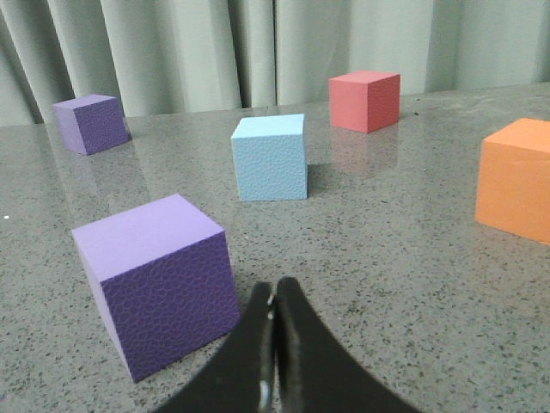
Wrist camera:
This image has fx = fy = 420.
The purple cube seen at (159, 283): how far in front of the fingers, along the direction the hand points?
1: 7.1 centimeters 2: 14.9 centimeters

1

In this picture, the purple cube seen at (159, 283) is left of the gripper or right?
1: right 2: left

2

